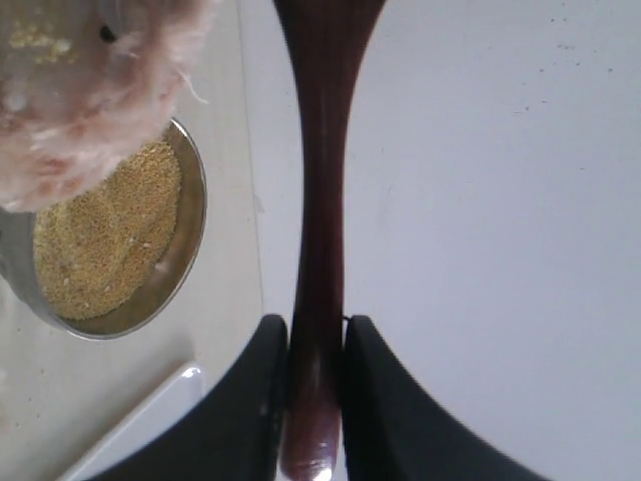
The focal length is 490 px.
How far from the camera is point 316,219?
10.0 centimetres

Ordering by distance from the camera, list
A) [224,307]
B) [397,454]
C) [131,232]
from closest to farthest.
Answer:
[397,454] < [131,232] < [224,307]

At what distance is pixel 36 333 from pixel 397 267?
1.072ft

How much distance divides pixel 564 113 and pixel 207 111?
0.978 feet

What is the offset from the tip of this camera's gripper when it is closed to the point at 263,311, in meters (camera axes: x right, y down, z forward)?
(-0.069, 0.084, 0.503)

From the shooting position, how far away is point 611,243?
1.353ft

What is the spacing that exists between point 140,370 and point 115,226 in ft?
0.542

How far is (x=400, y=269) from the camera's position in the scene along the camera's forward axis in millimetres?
512

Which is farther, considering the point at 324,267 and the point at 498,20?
the point at 498,20

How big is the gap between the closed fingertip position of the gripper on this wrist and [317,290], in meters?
0.025

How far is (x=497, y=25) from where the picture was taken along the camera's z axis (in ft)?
1.263

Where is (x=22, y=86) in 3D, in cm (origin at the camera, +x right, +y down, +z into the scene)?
(-7.3, -3.3, 12.2)

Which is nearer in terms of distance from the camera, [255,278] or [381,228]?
[381,228]

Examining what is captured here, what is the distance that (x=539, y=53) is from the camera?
38.1 cm

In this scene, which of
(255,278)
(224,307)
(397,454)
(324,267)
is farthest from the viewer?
(255,278)

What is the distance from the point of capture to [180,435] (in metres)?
0.069

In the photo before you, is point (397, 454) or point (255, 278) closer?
point (397, 454)

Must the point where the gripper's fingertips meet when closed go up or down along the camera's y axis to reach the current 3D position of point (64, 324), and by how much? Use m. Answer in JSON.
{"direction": "down", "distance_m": 0.022}

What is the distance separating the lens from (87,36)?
0.122 metres

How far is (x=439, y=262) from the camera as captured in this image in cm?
49.0

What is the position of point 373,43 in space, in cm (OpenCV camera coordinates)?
(4.7, -15.2, 42.9)

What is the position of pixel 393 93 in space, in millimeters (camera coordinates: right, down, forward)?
(66, -112, 440)

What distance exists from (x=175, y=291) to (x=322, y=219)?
0.862 feet

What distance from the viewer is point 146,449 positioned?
66 mm

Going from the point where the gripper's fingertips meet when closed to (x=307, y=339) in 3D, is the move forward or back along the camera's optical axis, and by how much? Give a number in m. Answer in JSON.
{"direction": "back", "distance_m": 0.018}

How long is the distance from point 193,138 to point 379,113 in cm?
16.8

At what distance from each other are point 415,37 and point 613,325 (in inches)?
11.98
